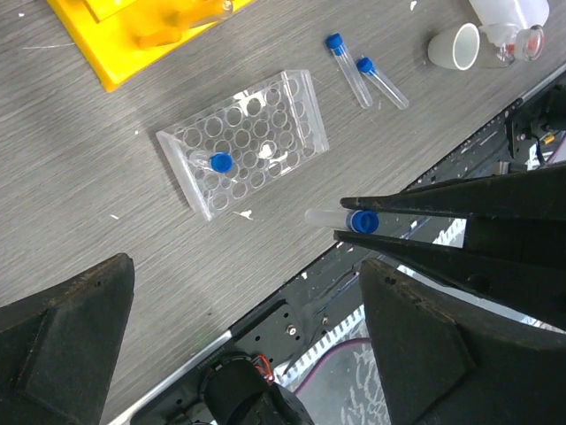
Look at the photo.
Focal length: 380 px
The z-distance from the camera to the surface at x=81, y=92 is 26.0 cm.
Of the surface at x=208, y=220 and the surface at x=368, y=351, the more remote from the camera is the surface at x=368, y=351.
Looking at the surface at x=504, y=87 and the surface at x=191, y=407, what sits nearer the lens is the surface at x=191, y=407.
The camera is separated from the surface at x=145, y=43 by 25.9 cm.
From where the picture was taken, the surface at x=334, y=65 is about 37.6 cm away.
